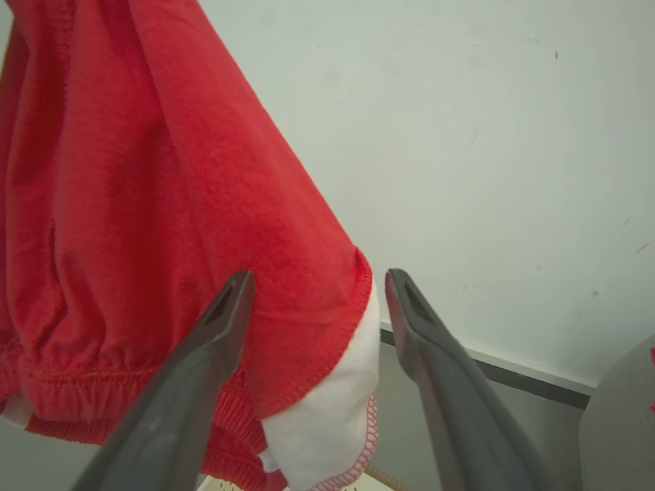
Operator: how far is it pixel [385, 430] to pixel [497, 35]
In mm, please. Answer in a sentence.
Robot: A straight line from pixel [385, 430] to pixel [497, 35] would be 653 millimeters long.
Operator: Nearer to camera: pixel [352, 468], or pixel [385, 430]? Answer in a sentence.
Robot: Between pixel [352, 468] and pixel [385, 430], the one more in the foreground is pixel [352, 468].
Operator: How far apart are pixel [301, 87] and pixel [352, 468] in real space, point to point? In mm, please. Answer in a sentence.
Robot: As the crow flies, pixel [301, 87] to pixel [352, 468] is 658 millimeters.
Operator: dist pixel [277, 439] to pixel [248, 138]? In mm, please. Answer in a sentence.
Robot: Going straight from pixel [277, 439] to pixel [248, 138] covers 114 millimeters.
